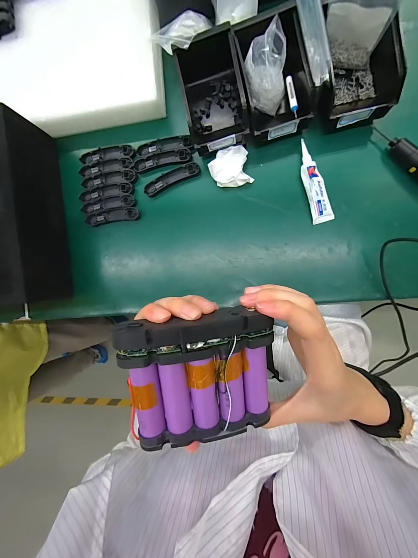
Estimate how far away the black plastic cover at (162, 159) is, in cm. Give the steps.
Endpoints: (133, 167), (191, 153)
Real span ~ 12.3 cm
Span in pixels = sqrt((191 - 133)**2 + (167 - 153)**2) = 60 px
Focal length ~ 230 px
Depth = focal length * real span / span in pixels = 230 * 12.3 / 60 = 47.1 cm
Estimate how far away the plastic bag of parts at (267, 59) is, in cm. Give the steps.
Endpoints: (276, 15), (273, 116)
Real span ~ 17.1 cm
Span in pixels = sqrt((276 - 273)**2 + (116 - 15)**2) = 101 px
Depth = focal length * real span / span in pixels = 230 * 17.1 / 101 = 38.9 cm
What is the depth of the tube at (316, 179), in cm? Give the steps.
Endpoints: (302, 138), (323, 223)
Real span ~ 15.9 cm
Span in pixels = sqrt((323 - 302)**2 + (223 - 138)**2) = 88 px
Depth = focal length * real span / span in pixels = 230 * 15.9 / 88 = 41.6 cm
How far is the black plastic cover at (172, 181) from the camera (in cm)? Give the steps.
Endpoints: (143, 192), (199, 166)
Real span ~ 12.5 cm
Span in pixels = sqrt((199 - 143)**2 + (192 - 166)**2) = 62 px
Depth = focal length * real span / span in pixels = 230 * 12.5 / 62 = 46.4 cm
